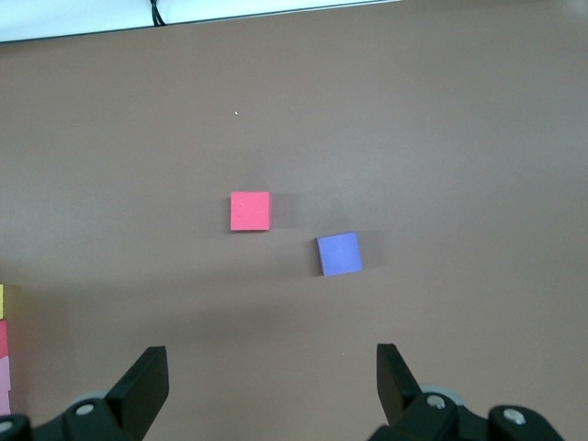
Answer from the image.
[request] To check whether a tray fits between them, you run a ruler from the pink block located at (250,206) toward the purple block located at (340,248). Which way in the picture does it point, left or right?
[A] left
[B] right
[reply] [B]
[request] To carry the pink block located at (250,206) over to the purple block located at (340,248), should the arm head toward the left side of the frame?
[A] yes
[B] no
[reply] [B]
